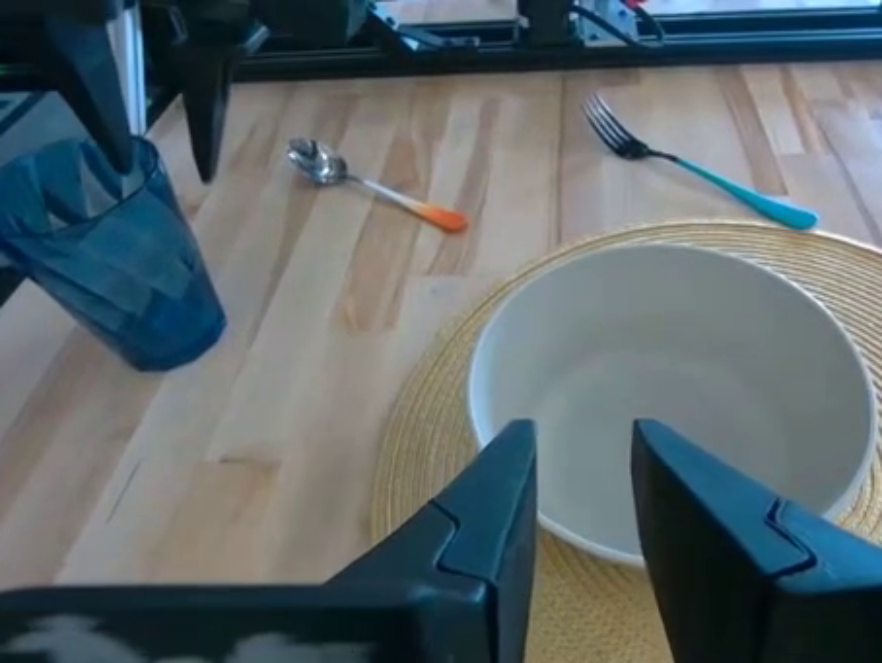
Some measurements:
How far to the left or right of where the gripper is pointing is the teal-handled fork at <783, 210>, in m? About 0.157 m to the right.
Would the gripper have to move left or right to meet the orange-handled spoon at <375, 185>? I'd say left.
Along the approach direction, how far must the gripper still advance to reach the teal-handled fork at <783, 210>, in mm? 339 mm ahead.
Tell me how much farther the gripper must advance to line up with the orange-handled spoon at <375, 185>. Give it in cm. The orange-handled spoon at <375, 185> is 39.7 cm ahead.
